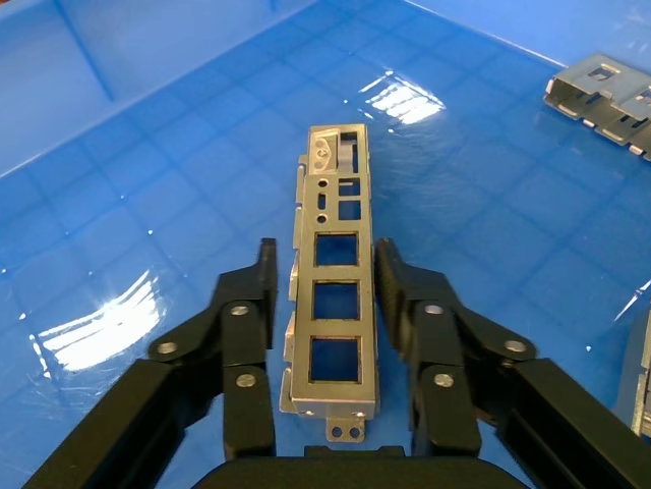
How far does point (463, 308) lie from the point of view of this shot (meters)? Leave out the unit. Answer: 0.123
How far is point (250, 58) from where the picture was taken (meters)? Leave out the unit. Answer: 0.282
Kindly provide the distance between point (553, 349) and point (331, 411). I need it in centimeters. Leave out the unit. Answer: 8.6
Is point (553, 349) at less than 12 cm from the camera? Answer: no
